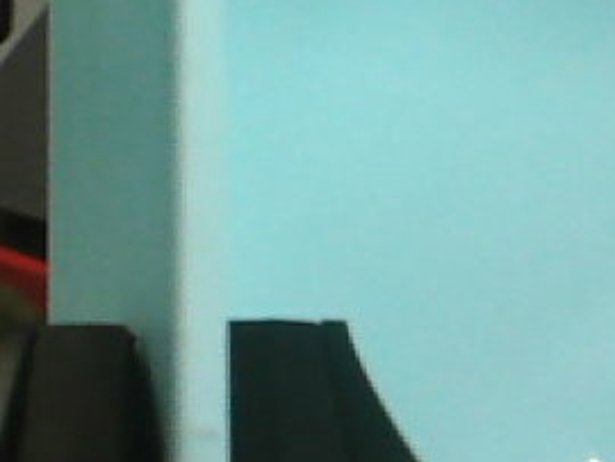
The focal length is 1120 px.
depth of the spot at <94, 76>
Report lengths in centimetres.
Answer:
14 centimetres
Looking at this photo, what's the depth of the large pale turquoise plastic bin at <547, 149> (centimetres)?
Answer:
23 centimetres
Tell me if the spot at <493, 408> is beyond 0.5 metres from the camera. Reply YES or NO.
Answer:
NO
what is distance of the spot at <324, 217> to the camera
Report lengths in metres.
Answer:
0.21 metres
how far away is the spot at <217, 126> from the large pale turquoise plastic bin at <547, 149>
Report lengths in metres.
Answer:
0.14 metres
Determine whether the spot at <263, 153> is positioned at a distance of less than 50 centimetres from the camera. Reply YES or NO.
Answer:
YES
